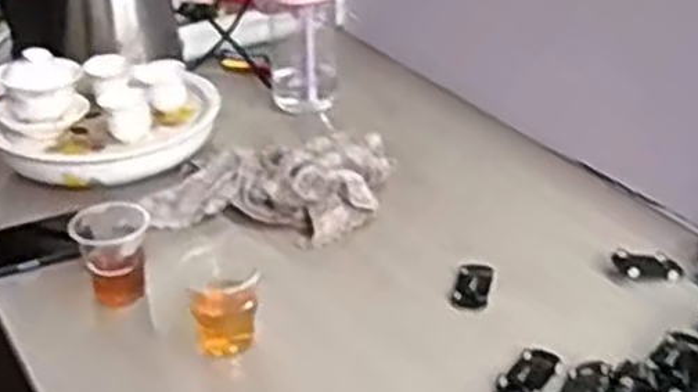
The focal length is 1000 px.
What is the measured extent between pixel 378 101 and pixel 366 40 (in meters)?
0.120

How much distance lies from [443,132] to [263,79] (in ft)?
0.754

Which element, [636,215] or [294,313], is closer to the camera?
[294,313]

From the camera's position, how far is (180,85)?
109.9 cm

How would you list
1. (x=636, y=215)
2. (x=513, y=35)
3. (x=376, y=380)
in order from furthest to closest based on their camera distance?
(x=513, y=35)
(x=636, y=215)
(x=376, y=380)

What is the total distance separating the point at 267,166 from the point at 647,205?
38.1cm

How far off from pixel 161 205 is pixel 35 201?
0.456 feet

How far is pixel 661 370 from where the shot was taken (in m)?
0.734

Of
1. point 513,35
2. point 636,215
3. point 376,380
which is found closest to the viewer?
point 376,380

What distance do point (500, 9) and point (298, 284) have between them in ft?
1.827

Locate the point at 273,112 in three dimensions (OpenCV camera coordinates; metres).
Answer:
(-0.093, -0.102, 1.230)

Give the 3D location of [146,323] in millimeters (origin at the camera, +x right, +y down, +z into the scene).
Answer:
(-174, 109, 855)

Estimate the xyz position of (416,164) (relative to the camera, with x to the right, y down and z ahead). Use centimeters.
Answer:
(7.3, -3.5, 110.0)

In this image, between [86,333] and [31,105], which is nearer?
[86,333]

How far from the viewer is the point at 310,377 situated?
0.788 m

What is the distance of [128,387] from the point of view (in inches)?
30.91

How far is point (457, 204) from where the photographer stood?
1011 millimetres

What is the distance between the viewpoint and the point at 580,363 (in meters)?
0.780

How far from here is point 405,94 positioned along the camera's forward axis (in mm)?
1329

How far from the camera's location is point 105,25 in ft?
3.938

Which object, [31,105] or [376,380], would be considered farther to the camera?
[31,105]

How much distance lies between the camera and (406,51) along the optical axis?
4.434 ft

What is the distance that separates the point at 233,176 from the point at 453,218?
0.739 ft
